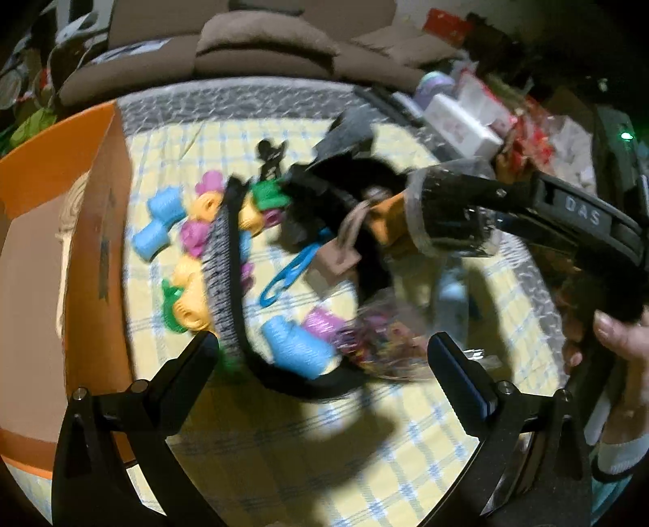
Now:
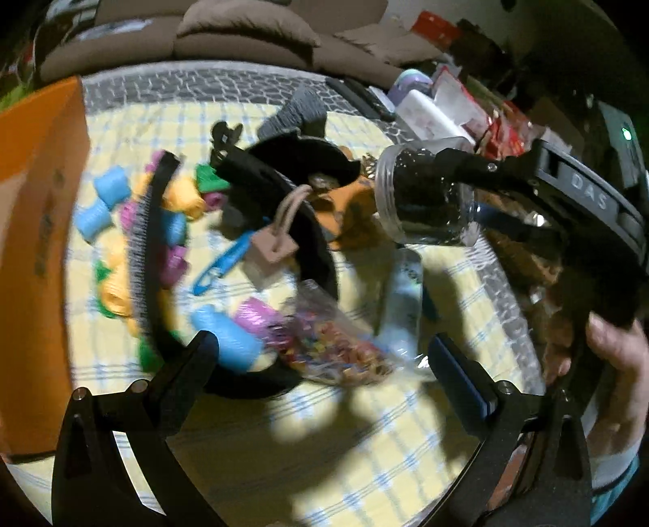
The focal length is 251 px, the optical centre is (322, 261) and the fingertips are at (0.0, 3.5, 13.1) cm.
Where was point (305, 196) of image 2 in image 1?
[367, 211]
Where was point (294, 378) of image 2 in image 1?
[360, 377]
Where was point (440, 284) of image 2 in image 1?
[481, 284]
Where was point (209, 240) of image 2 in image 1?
[270, 254]
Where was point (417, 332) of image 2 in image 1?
[465, 330]
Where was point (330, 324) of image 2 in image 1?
[400, 325]
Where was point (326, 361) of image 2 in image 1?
[392, 359]
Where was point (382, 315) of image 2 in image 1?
[433, 316]
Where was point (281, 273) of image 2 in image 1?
[342, 282]
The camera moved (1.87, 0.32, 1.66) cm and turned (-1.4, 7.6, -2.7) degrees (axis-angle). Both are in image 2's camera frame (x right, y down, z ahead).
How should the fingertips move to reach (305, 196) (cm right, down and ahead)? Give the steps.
Same point in image 1: (367, 211)
Lens distortion: small
Corrected for the turn = (367, 211) rotated by (1.4, -7.6, 2.7) degrees = (336, 207)
Parallax in x = 336 − 305 = 31 px
Pixels from centre = 336 − 322 = 14 px
Depth = (focal length × move right − pixels from centre × move ahead) ÷ parallax = (251 × 1.87 − 14 × 1.66) ÷ 31 = (469.37 − 23.24) ÷ 31 = 446.13 ÷ 31 = 14.4 cm
Right of the camera = (x − centre x) × depth ÷ focal length = (305 − 322) × 14.4 ÷ 251 = -1.0 cm
Down from the camera = (y − centre y) × depth ÷ focal length = (196 − 261) × 14.4 ÷ 251 = -3.7 cm
From the fingertips = (right, down, depth) − fingertips = (-1.0, -3.7, 14.4) − (0.0, 3.5, 13.1) = (-1.0, -7.2, 1.3) cm
Is that point where the fingertips would close? no
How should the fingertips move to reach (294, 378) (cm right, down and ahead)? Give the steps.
Same point in image 1: (360, 377)
Lens distortion: too large to triangulate
Depth ≈ 14.1 cm
Right of the camera ≈ -1.7 cm
Down from the camera ≈ 7.2 cm
From the fingertips = (right, down, depth) − fingertips = (-1.7, 7.2, 14.1) − (0.0, 3.5, 13.1) = (-1.7, 3.7, 1.0) cm
Is that point where the fingertips would close? no
